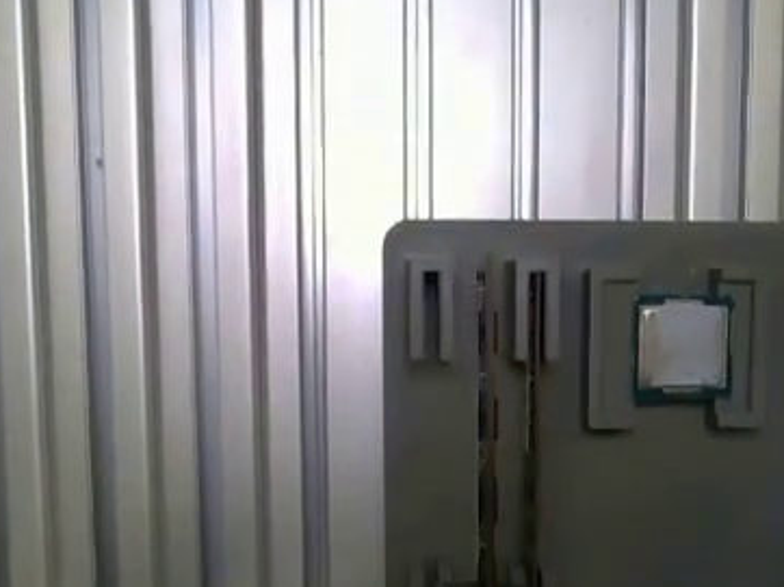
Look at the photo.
1. Which half of the photo could be discarded by mistake without losing the square silver processor chip seen at [683, 330], left or right?
A) left
B) right
A
2. Measuring sideways from the square silver processor chip seen at [683, 330], which edge of the frame, right or left, could a ruler reach in the shortest distance?
A) left
B) right
B
